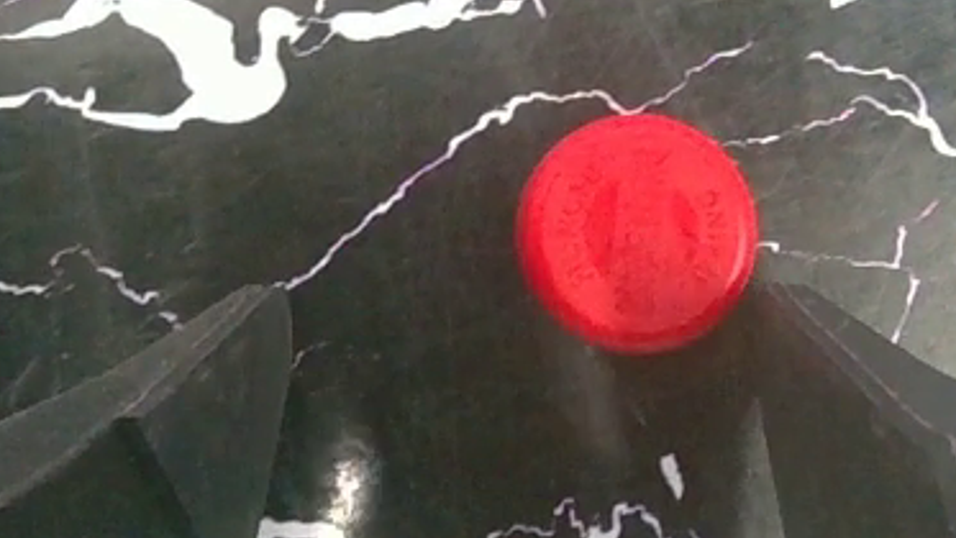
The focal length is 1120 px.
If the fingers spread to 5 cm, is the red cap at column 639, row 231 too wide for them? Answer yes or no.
no
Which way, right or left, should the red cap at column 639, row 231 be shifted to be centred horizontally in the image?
left
